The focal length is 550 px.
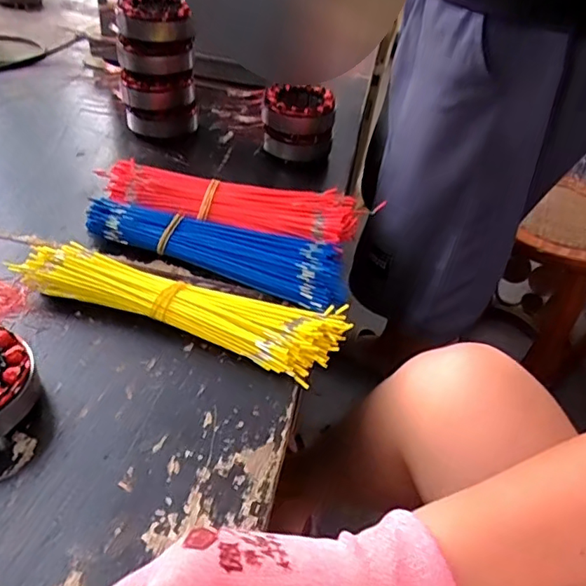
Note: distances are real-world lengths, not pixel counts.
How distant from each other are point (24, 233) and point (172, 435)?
0.273 meters

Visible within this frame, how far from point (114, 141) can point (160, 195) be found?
7.71 inches

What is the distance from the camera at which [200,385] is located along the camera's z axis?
0.406 metres

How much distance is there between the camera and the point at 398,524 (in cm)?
23.8

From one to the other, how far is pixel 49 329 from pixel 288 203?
0.254 metres

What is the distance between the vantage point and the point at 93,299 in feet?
1.467

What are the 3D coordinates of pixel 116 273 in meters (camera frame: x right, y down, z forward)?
(-0.144, -0.016, 0.448)

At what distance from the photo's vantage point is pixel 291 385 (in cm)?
41.4

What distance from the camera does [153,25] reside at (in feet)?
1.945

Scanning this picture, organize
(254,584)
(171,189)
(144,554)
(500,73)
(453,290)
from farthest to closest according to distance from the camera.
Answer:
(453,290) > (171,189) > (500,73) > (144,554) > (254,584)

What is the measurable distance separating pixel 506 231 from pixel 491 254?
0.029 metres

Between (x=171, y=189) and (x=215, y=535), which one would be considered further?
(x=171, y=189)

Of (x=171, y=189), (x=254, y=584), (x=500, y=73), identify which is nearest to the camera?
(x=254, y=584)

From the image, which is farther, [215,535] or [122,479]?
[122,479]

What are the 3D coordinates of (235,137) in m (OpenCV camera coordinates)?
(-0.075, -0.201, 0.707)

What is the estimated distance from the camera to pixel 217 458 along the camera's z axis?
1.182 ft

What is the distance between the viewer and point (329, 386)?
1.120 metres

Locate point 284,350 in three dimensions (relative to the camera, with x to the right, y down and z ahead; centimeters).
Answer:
(-0.7, 4.4, 41.6)

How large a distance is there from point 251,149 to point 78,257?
12.20 inches

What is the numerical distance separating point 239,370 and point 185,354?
0.045 metres

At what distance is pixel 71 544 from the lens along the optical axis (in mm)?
312

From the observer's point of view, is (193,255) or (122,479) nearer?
(122,479)

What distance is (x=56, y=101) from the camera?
0.756 metres
